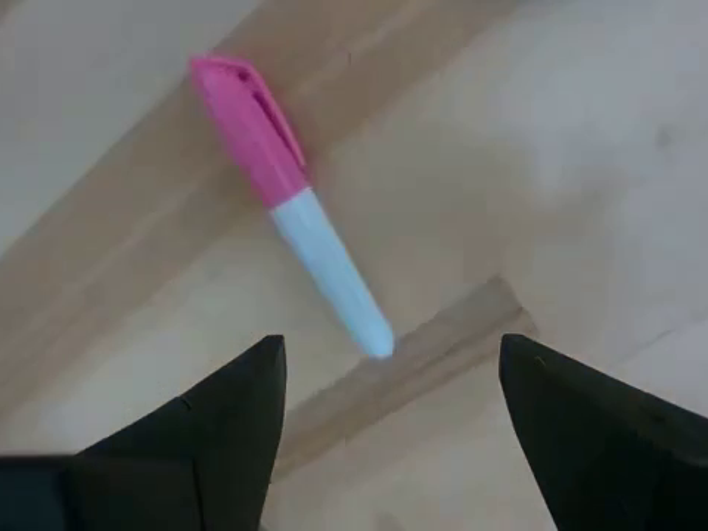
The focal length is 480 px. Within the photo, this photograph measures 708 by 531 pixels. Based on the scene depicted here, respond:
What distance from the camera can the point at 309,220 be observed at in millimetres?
120

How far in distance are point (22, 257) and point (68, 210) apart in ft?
0.070

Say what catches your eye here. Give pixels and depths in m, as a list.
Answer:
- pink-capped white marker [289,199]: 0.118 m

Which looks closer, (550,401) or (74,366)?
(550,401)

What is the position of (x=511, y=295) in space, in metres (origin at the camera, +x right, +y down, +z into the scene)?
(0.042, 0.008, 0.130)

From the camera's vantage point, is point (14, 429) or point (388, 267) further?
point (14, 429)

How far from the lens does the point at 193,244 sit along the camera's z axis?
0.129 metres

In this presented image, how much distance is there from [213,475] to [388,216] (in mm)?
78

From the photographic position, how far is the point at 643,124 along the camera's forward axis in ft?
0.375

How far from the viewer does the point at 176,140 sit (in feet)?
0.396

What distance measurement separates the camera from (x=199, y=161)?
12.2 cm

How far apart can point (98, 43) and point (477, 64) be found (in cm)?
9.1

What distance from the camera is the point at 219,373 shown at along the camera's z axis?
3.32 inches

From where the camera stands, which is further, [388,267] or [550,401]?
[388,267]

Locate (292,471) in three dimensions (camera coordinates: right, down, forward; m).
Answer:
(-0.020, 0.066, 0.153)

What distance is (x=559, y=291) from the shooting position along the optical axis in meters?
0.129

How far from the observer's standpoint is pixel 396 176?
12.1 cm

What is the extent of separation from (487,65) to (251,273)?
7.9 centimetres
